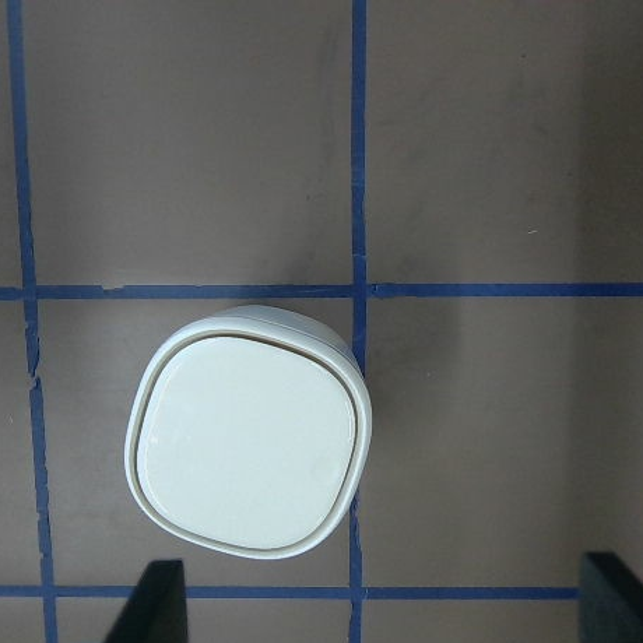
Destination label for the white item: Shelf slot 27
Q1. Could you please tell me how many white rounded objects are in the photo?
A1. There is one white rounded object.

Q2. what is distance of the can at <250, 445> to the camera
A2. around 35 cm

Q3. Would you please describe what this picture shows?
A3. A white, rounded-square object that looks like a container sits on a grey-brown surface marked with a grid of blue lines, with dark gripper fingers visible at the bottom edge.

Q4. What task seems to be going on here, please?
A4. The gripper may be getting ready to pick up the white rounded object, though no grasp has been made yet.

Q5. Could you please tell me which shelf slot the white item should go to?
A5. The white item should go to shelf slot 27.

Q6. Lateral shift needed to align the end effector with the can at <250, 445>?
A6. left 6 cm

